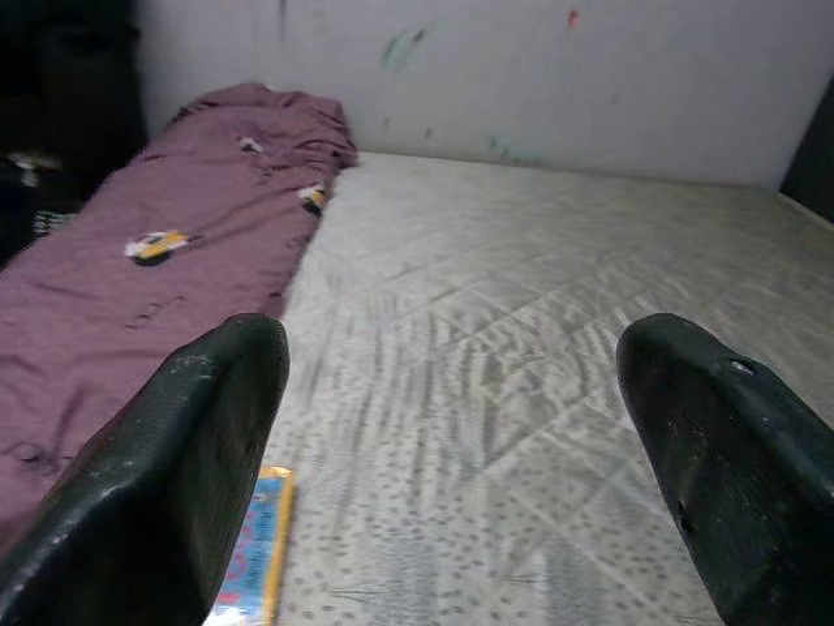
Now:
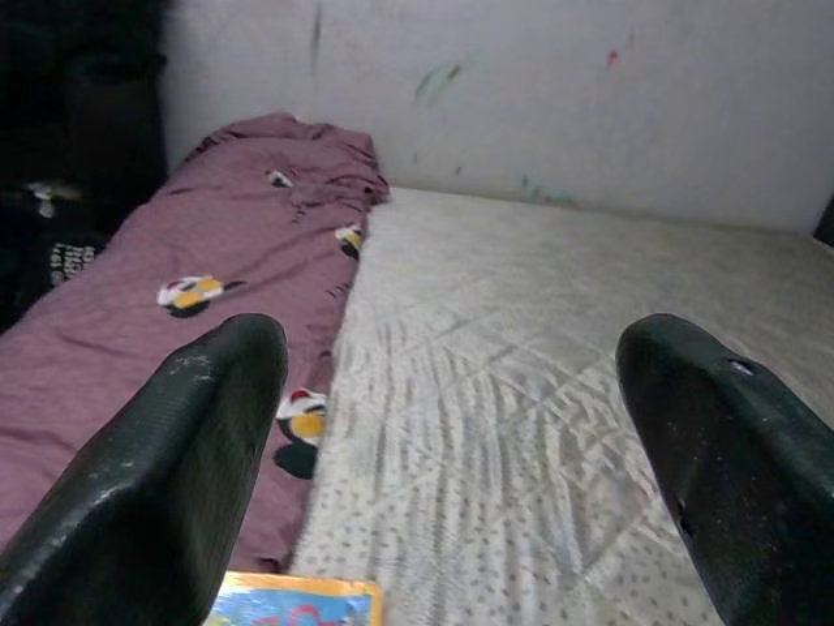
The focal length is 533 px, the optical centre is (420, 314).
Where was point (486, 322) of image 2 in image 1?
[434, 268]
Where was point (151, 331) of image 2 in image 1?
[116, 278]
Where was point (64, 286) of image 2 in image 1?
[40, 242]
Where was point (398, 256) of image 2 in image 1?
[359, 213]
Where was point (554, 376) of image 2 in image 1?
[490, 313]
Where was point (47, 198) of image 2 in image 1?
[30, 168]
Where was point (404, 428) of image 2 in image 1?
[341, 355]
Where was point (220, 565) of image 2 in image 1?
on the gripper
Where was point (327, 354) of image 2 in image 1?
[277, 295]
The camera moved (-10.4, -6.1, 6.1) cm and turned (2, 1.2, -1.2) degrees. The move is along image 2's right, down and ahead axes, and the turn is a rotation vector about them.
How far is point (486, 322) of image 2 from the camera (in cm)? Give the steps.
In image 1: (434, 268)
Lens distortion: small
Without the rotation = (434, 268) rotated by (-2, -1.2, 1.2) degrees = (424, 287)
Disparity in x = 424 - 486 = -62 px
Pixels from centre = 424 - 420 = 4 px
Depth = (focal length * move right - pixels from centre * move ahead) / disparity = (533 * (-10.4) - 4 * 6.1) / (-62) = (-5543.2 - 24.4) / (-62) = -5567.6 / (-62) = 89.8 cm
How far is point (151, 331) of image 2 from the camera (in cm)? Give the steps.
In image 1: (116, 278)
Lens distortion: small
Without the rotation = (116, 278) rotated by (-2, -1.2, 1.2) degrees = (102, 290)
Disparity in x = 102 - 151 = -49 px
Pixels from centre = 102 - 420 = -318 px
Depth = (focal length * move right - pixels from centre * move ahead) / disparity = (533 * (-10.4) - (-318) * 6.1) / (-49) = (-5543.2 - (-1939.8)) / (-49) = -3603.4 / (-49) = 73.5 cm
